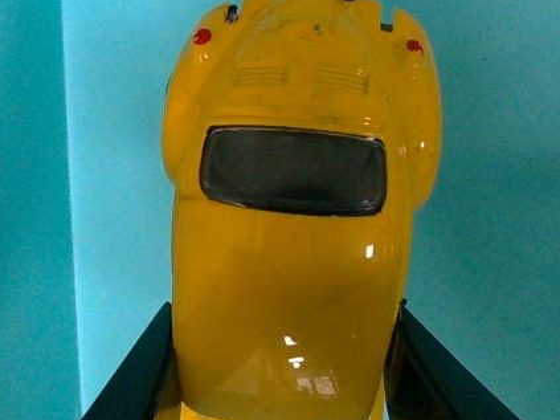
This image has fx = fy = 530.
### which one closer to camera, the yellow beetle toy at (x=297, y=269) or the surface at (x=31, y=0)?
the yellow beetle toy at (x=297, y=269)

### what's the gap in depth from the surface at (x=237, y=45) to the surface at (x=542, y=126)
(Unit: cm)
roughly 8.9 cm

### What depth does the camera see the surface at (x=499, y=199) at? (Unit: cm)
roughly 17.2 cm

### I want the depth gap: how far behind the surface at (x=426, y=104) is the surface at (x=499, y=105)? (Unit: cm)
roughly 8.7 cm

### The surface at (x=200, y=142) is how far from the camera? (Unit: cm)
roughly 7.6 cm

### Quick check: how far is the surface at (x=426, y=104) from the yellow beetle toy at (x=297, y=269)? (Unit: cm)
roughly 3.4 cm

